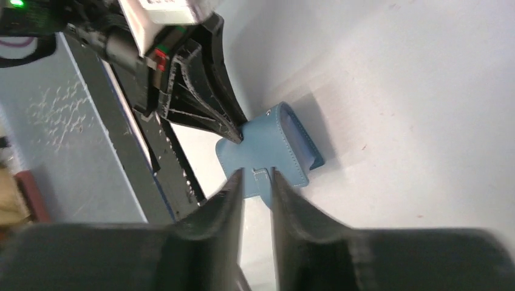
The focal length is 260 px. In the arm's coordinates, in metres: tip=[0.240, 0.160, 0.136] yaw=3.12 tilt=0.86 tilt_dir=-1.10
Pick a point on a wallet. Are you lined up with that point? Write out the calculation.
Wallet: at (277, 147)
Going straight down, the gripper lands at: (319, 144)
Offset right in the picture: about -0.030 m
Offset up in the picture: about 0.000 m
Picture right, in the arm's axes = (cos(yaw), sin(yaw)) = (cos(3.12), sin(3.12)) = (-1.000, 0.022)
Picture up, in the arm's axes = (-sin(yaw), cos(yaw)) = (-0.022, -1.000)
Move = offset right * picture right + offset up * picture up = -0.030 * (-1.000, 0.022) + 0.000 * (-0.022, -1.000) = (0.030, -0.001) m
New position = tip + move = (0.240, 0.160) + (0.030, -0.001) = (0.270, 0.159) m
Distance to move = sqrt(0.030^2 + (-0.001)^2) = 0.030 m
Lined up (within 0.02 m)? 0.030 >= 0.02, so no
